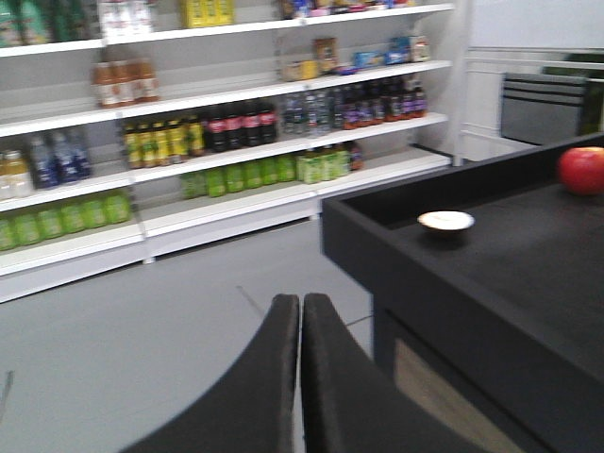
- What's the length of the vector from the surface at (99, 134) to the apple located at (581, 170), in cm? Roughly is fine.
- around 224cm
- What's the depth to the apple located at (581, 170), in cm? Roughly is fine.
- around 83cm
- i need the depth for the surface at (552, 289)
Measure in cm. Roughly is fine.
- around 60cm
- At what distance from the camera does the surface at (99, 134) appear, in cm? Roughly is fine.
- around 243cm
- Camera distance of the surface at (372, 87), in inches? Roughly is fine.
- around 110in
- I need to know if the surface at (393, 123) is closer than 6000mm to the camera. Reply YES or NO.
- YES
